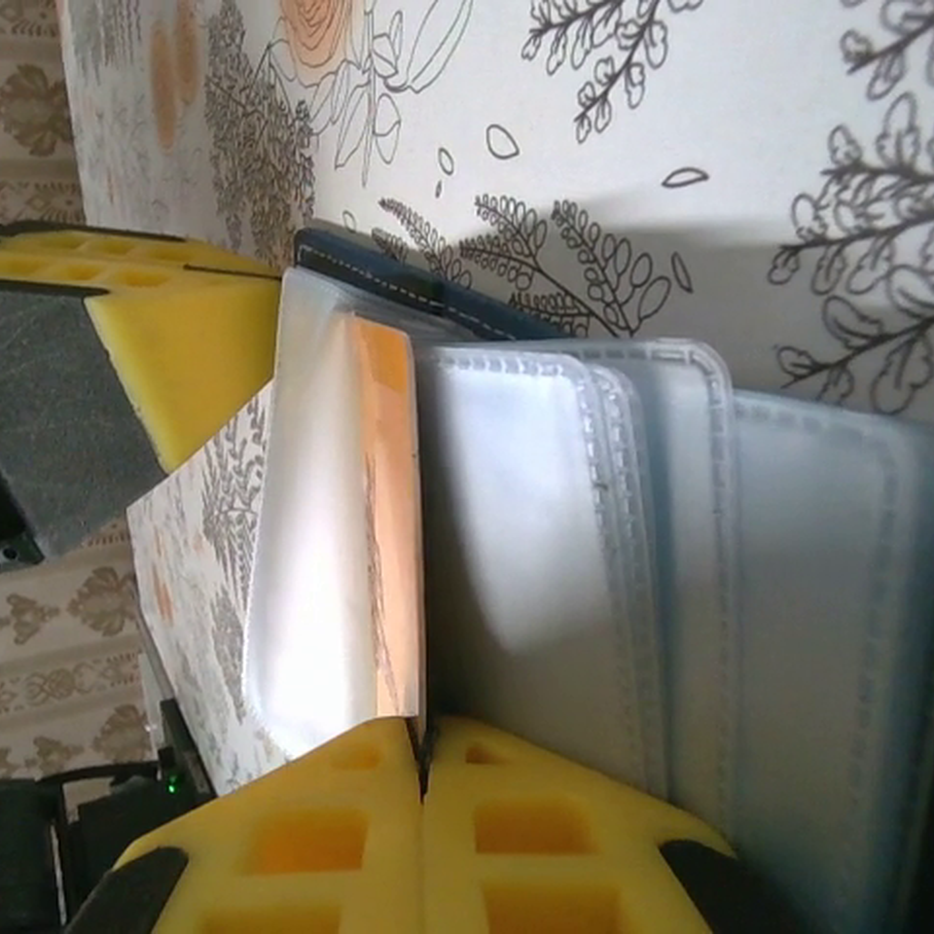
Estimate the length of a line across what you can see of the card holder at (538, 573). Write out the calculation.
True span: about 4.1 cm
Edges: (525, 354), (550, 748)
Span in pixels = sqrt((550 - 525)^2 + (748 - 354)^2) = 395 px
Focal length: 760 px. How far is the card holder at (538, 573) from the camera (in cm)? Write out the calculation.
Depth = focal length * true span / span in pixels = 760 * 4.1 / 395 = 7.9 cm
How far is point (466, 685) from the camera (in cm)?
8.8
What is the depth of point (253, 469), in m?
0.218
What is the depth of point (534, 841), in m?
0.071
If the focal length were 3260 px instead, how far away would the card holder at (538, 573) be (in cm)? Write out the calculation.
Depth = focal length * true span / span in pixels = 3260 * 4.1 / 395 = 33.8 cm
